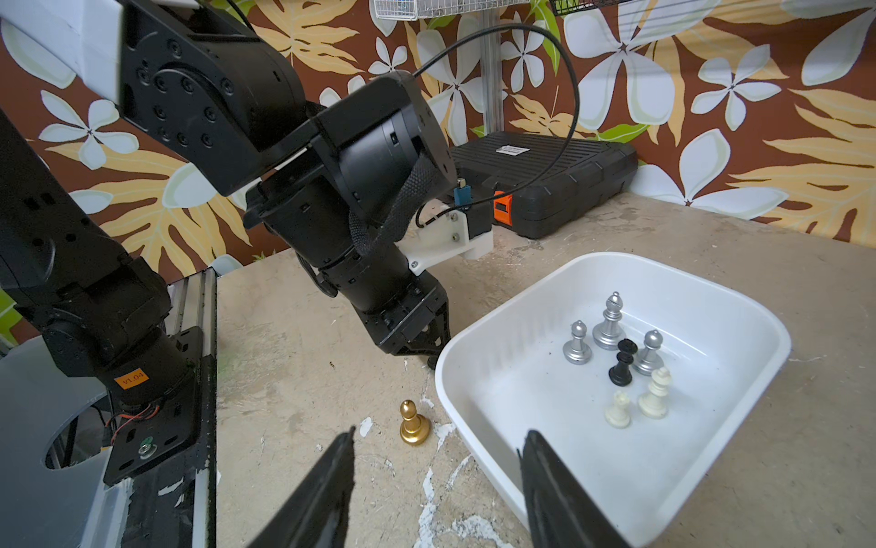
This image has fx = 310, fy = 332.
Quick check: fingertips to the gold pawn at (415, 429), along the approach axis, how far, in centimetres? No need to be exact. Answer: 12 cm
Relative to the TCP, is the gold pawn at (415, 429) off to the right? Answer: no
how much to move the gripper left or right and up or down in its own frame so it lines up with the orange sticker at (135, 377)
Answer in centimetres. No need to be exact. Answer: left 31 cm and down 14 cm
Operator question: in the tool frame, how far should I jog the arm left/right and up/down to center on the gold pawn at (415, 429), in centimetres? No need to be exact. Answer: left 2 cm and down 14 cm
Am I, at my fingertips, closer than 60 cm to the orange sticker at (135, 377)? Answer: yes
